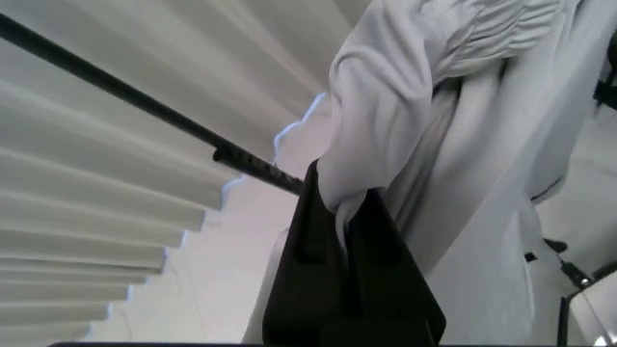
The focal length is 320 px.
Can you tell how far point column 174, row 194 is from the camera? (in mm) 1390
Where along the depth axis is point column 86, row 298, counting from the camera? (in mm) 1651
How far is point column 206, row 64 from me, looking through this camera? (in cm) 109.5
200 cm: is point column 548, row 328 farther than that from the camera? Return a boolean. false
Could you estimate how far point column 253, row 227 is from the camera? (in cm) 143.1
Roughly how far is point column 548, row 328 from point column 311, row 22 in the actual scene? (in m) 1.180
